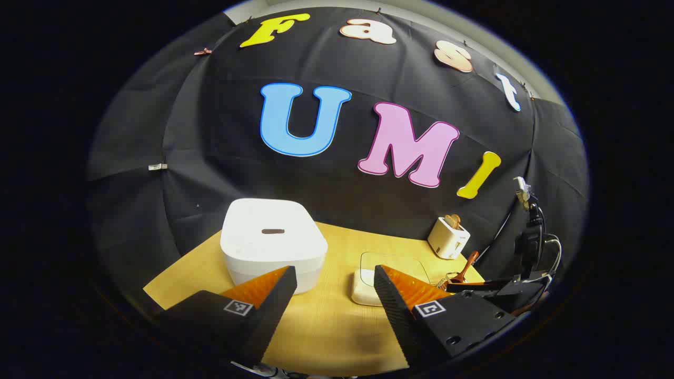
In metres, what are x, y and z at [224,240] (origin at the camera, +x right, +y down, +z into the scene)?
(-0.217, 0.099, 0.260)

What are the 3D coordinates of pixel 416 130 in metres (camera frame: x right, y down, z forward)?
(0.281, -0.261, 0.512)

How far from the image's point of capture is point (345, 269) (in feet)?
1.674

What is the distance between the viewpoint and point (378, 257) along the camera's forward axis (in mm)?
508

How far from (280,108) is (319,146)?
0.728 feet

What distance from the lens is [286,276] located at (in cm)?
12.1

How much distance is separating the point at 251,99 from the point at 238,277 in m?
0.659

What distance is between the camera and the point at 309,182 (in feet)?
2.172

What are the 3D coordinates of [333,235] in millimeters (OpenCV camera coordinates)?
(-17, 200, 716)

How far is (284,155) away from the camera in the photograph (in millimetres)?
601

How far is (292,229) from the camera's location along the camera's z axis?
36.0 centimetres

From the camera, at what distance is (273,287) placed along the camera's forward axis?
0.099 m

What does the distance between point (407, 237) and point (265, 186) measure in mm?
739

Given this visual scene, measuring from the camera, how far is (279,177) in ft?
2.153

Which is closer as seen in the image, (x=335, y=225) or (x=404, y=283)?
(x=404, y=283)

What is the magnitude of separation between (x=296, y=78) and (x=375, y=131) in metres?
0.362

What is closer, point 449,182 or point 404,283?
point 404,283

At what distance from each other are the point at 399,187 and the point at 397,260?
31.9 centimetres

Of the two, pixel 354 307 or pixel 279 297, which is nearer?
pixel 279 297

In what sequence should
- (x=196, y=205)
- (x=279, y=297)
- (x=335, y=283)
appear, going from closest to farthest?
(x=279, y=297) < (x=335, y=283) < (x=196, y=205)

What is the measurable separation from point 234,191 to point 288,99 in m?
0.528

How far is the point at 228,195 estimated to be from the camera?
0.699m

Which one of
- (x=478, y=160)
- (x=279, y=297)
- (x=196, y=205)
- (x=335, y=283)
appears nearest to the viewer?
(x=279, y=297)
